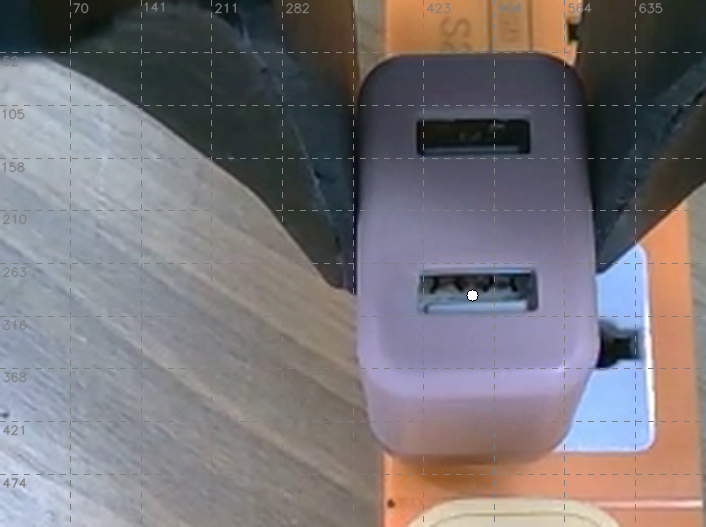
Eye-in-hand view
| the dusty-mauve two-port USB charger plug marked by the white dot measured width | 25 mm |
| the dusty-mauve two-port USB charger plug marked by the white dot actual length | 48 mm |
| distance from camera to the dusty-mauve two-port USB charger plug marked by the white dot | 114 mm |
